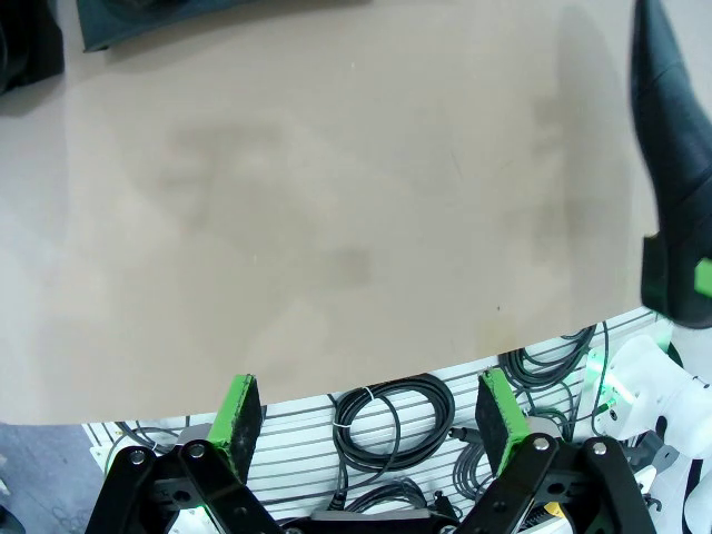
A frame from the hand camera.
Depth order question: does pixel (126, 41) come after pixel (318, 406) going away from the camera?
No
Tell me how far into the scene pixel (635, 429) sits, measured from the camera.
Roughly 54.4 cm
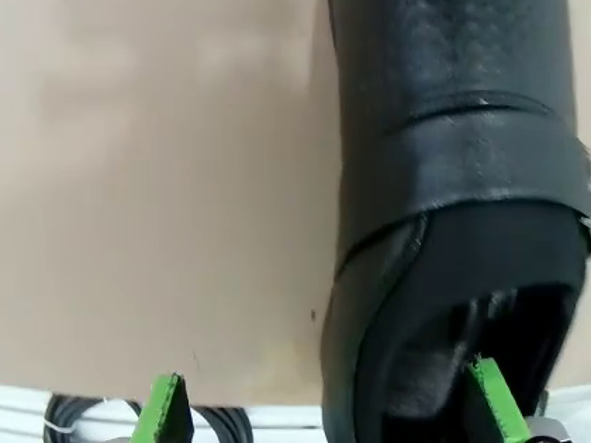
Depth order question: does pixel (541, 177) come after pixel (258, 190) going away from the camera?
No
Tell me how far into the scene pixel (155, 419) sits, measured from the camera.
Roughly 10.9 cm
